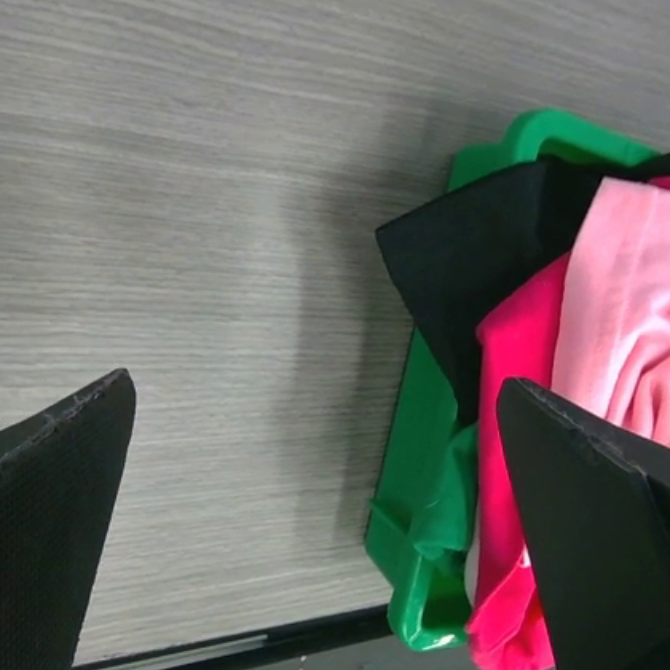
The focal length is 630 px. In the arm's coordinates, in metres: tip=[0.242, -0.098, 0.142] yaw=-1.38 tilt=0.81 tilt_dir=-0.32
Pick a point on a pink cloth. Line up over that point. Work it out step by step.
Pink cloth: pixel (501, 634)
Going straight down, the gripper lands at: (182, 298)
Gap right in the image: about 0.098 m
Gap up in the image: about -0.130 m
Image right, in the arm's axes = (cos(yaw), sin(yaw)) = (cos(-1.38), sin(-1.38)) = (0.190, -0.982)
Image up, in the arm's axes = (-sin(yaw), cos(yaw)) = (0.982, 0.190)
Move = gap right * image right + gap up * image up = 0.098 * (0.190, -0.982) + (-0.130) * (0.982, 0.190) = (-0.109, -0.121) m
Target = tip + move = (0.242, -0.098) + (-0.109, -0.121) = (0.133, -0.219) m
Length of the move = sqrt((-0.109)^2 + (-0.121)^2) = 0.163 m
Lined up before the move (within 0.02 m)? 0.163 >= 0.02, so no
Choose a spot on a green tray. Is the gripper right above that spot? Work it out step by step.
Green tray: pixel (431, 610)
Going straight down, the gripper lands at: (182, 298)
Gap right in the image: about 0.095 m
Gap up in the image: about -0.146 m
Image right, in the arm's axes = (cos(yaw), sin(yaw)) = (cos(-1.38), sin(-1.38)) = (0.190, -0.982)
Image up, in the arm's axes = (-sin(yaw), cos(yaw)) = (0.982, 0.190)
Move = gap right * image right + gap up * image up = 0.095 * (0.190, -0.982) + (-0.146) * (0.982, 0.190) = (-0.125, -0.121) m
Target = tip + move = (0.242, -0.098) + (-0.125, -0.121) = (0.117, -0.219) m
Length of the move = sqrt((-0.125)^2 + (-0.121)^2) = 0.174 m
Lined up (within 0.02 m)? 0.174 >= 0.02, so no
